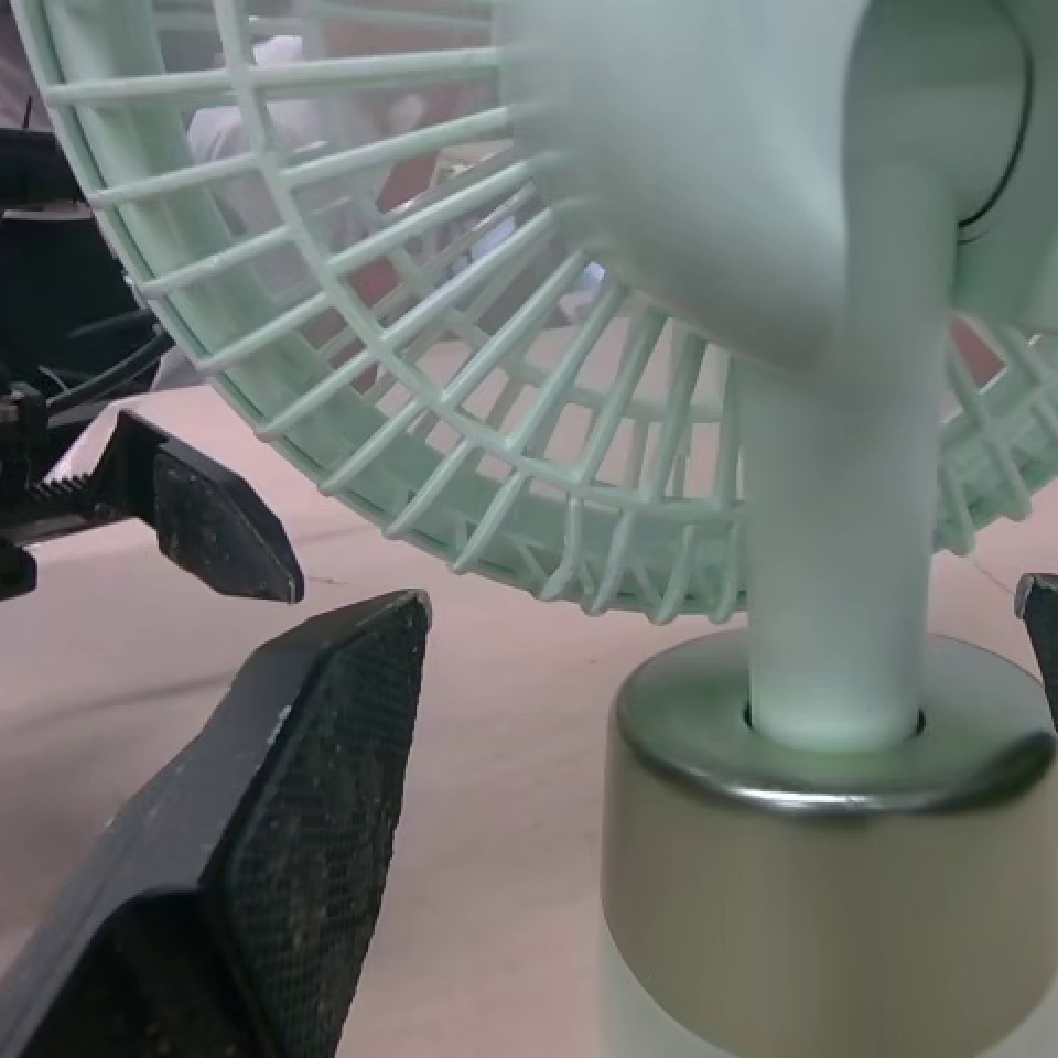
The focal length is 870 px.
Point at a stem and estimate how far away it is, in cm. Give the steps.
Pixel: (843, 435)
Opposite edges: (745, 447), (937, 461)
Size in pixels = sqrt((937 - 745)^2 + (461 - 447)^2) = 193 px
Actual size ≈ 2.0 cm
Distance = focal length * actual size / size in pixels = 870 * 2.0 / 193 = 9.0 cm
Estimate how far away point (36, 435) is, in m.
0.199
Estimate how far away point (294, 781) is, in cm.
6.3
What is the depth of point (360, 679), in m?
0.077
